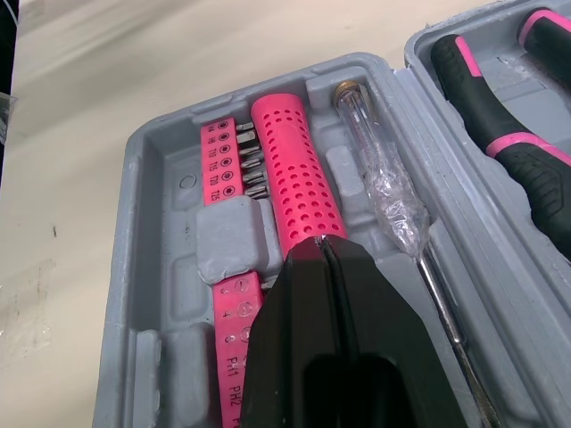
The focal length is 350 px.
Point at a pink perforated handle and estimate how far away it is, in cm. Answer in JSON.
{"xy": [306, 209], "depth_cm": 11.5}
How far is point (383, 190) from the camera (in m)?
0.118
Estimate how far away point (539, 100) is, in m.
0.127
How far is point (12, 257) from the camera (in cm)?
16.8
